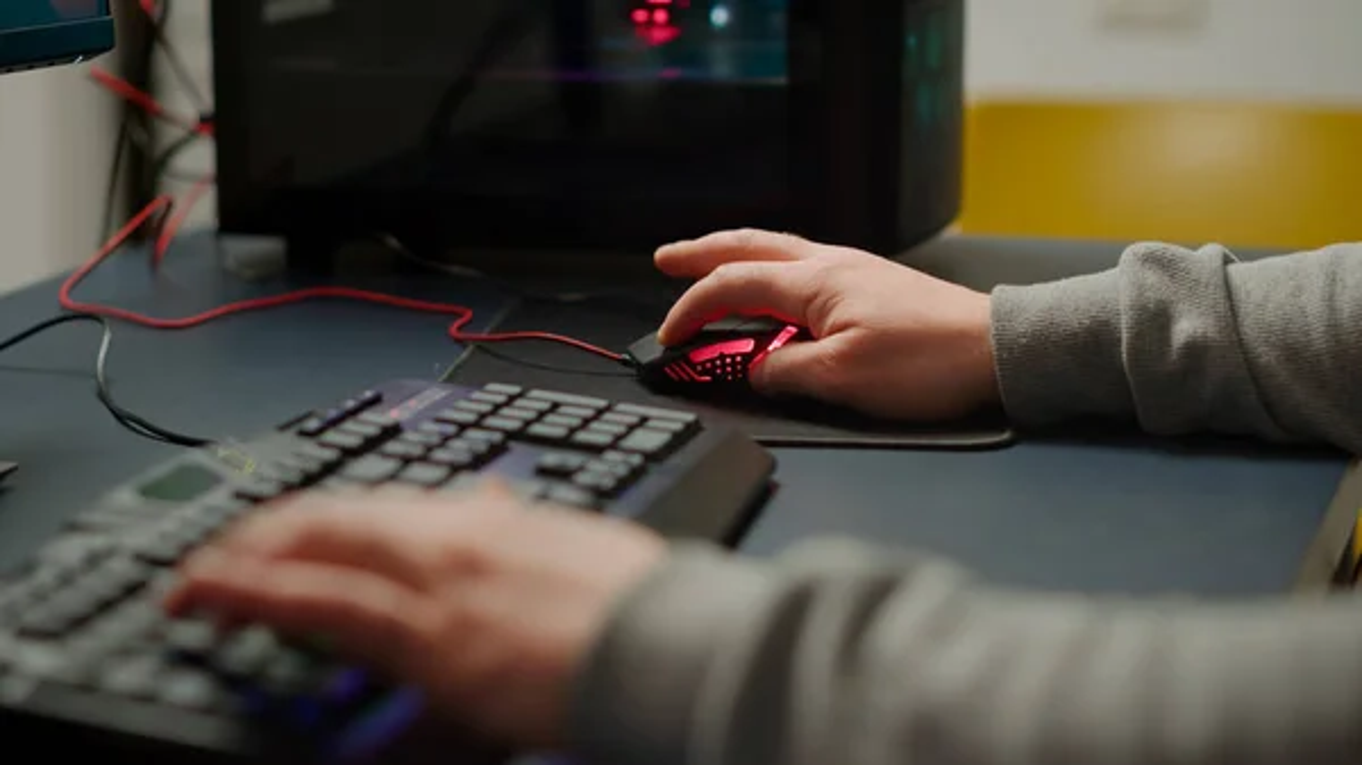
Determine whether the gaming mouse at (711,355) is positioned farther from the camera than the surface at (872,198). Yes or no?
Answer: no
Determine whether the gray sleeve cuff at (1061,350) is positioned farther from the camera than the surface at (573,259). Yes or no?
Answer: no
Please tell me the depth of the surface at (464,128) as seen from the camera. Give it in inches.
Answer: 78.3 inches
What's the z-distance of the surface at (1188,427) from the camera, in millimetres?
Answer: 1534 millimetres
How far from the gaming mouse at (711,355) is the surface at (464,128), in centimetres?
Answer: 44.7 centimetres
